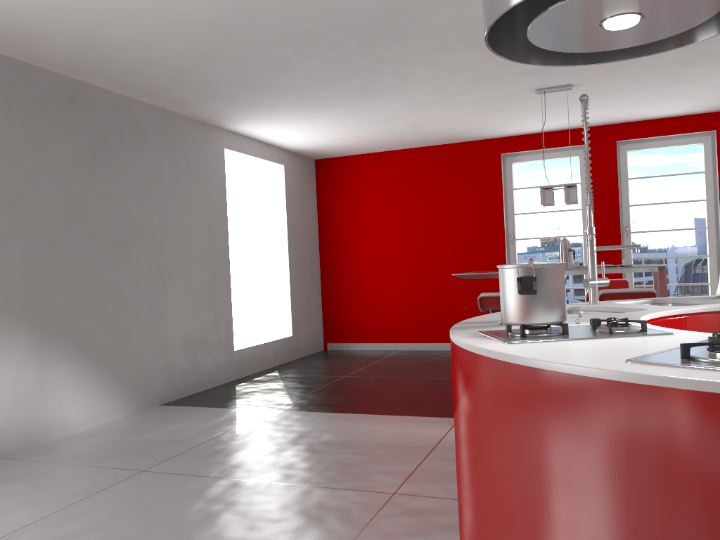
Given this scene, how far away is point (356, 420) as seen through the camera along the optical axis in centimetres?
447

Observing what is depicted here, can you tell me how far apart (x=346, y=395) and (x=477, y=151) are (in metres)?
3.78

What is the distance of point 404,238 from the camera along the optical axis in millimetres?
8063

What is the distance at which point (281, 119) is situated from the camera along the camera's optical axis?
6158 millimetres

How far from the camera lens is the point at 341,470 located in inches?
134

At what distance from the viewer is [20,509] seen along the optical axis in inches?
120

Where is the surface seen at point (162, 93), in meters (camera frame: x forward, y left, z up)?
(5.12, 1.62, 1.45)

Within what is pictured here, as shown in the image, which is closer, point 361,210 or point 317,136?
point 317,136

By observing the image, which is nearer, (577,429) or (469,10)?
(577,429)

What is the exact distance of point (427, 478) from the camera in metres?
3.20

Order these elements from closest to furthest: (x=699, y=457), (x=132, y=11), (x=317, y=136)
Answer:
(x=699, y=457), (x=132, y=11), (x=317, y=136)

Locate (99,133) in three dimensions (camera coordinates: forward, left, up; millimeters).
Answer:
(4837, 2021, 1061)

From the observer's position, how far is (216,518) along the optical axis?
9.20 ft

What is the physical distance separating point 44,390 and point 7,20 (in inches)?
93.0

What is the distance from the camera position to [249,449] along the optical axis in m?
3.87

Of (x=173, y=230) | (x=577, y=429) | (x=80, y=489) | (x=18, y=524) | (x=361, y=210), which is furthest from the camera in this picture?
(x=361, y=210)

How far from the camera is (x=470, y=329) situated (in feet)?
6.58

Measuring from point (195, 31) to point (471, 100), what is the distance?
112 inches

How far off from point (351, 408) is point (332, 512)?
206 centimetres

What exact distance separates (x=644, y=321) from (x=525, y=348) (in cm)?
40

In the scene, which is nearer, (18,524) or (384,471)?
(18,524)

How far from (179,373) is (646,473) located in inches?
197

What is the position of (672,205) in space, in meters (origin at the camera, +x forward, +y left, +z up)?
(7.04, -3.53, 0.73)
